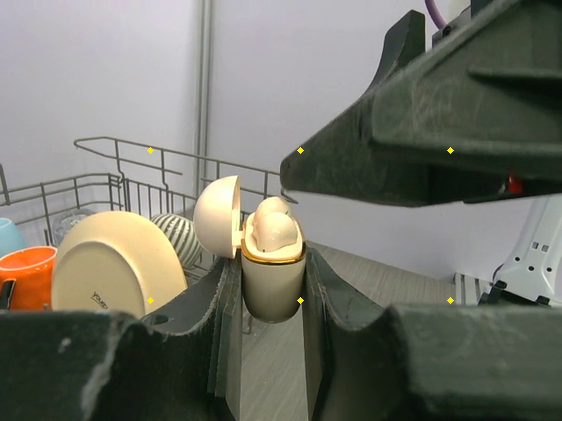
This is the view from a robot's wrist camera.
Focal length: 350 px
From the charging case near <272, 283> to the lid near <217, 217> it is 2.8 centimeters.
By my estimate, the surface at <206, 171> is 99.6 centimeters from the camera.
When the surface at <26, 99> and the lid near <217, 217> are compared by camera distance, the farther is the surface at <26, 99>.
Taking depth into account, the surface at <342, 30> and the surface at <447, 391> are 83.9 centimeters apart.
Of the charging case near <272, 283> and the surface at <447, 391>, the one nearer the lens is the surface at <447, 391>.
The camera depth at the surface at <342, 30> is 74.9 centimeters.
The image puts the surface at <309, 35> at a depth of 78.2 centimeters.
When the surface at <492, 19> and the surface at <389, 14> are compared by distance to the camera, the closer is the surface at <492, 19>.
